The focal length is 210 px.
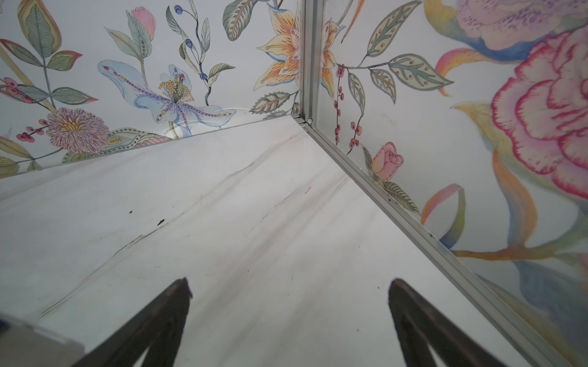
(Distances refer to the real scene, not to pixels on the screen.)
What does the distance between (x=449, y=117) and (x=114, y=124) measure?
1.818 ft

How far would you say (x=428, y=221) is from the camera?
0.29 metres

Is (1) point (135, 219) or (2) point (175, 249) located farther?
(1) point (135, 219)

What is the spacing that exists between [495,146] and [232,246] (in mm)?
285

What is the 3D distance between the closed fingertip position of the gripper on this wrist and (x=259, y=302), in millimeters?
114

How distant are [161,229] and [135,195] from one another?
0.280 ft

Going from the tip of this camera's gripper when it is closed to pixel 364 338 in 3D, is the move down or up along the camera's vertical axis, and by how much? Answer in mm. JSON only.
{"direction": "down", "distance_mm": 75}

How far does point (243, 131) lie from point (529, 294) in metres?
0.44

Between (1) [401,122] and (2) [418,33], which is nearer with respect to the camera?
(2) [418,33]

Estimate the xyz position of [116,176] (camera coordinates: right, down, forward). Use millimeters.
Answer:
(-273, 4, 331)

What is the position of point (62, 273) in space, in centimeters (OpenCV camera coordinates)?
(-23.3, 9.8, 21.4)

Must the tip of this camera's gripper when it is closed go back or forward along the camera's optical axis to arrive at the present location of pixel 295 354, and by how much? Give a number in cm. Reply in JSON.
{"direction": "forward", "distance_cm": 6.6}

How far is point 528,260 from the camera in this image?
19.7 centimetres

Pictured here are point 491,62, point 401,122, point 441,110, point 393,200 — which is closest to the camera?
point 491,62

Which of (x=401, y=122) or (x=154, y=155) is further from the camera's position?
(x=154, y=155)

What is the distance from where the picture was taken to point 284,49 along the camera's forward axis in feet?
1.45

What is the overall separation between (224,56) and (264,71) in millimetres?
89

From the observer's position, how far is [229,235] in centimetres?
24.3

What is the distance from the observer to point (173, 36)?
37.1cm

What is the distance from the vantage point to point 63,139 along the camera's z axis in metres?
0.39

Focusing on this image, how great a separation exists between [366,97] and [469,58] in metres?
0.15

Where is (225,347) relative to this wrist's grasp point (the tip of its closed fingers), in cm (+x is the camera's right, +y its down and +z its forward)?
(-4.8, 8.0, 7.1)

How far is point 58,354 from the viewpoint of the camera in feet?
0.54

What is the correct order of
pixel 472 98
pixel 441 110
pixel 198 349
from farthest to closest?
1. pixel 441 110
2. pixel 472 98
3. pixel 198 349

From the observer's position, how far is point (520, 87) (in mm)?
176

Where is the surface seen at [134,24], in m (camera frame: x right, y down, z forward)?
(-0.253, -0.235, 0.344)

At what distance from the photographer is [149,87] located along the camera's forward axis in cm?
40.0
